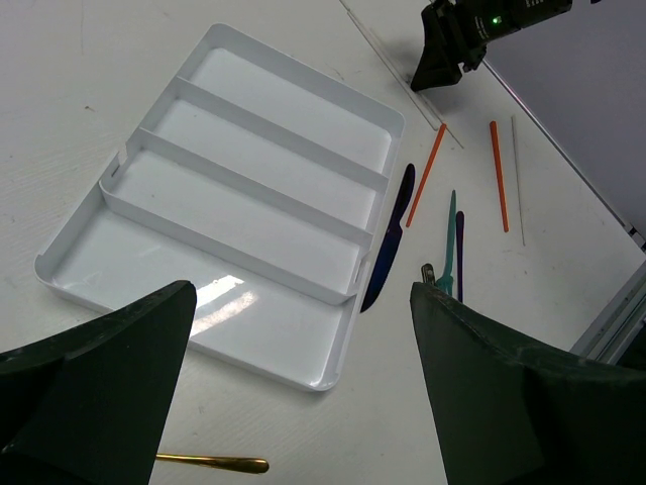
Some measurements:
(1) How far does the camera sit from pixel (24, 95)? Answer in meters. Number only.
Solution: 0.400
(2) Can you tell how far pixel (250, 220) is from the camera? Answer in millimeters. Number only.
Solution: 420
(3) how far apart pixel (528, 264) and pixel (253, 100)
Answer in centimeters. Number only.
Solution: 41.3
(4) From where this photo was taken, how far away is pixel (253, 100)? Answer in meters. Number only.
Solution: 0.483
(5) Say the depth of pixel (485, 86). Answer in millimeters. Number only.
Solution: 640
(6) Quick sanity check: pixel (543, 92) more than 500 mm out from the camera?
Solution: Yes.
